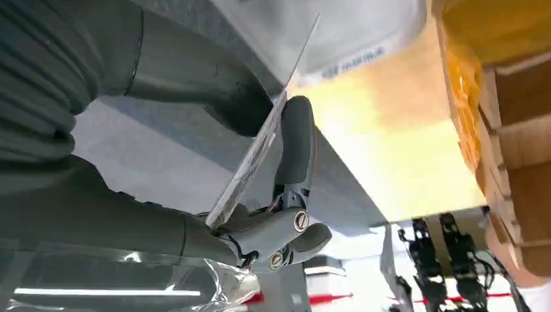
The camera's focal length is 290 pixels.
- Of point (320,120) and point (324,47), which lies nearer to the camera?
- Point (324,47).
- Is point (338,9) out past 7 centimetres from the camera? True or false?
- True.
- What is the distance between the camera and point (433,23)?
- Roughly 18.9 centimetres.
- What's the front-to-back distance from point (82,139) to point (322,220), relative to the camera?
- Roughly 161.7 centimetres.
- What's the 3D distance point (324,47) to point (322,220)?
- Roughly 321.3 centimetres.
- I need the actual distance from point (82,139) to point (338,9), not the on-screen one.
- Roughly 185.9 centimetres.
- Point (320,120) is how far from point (433,23)?
- Roughly 11.6 centimetres.
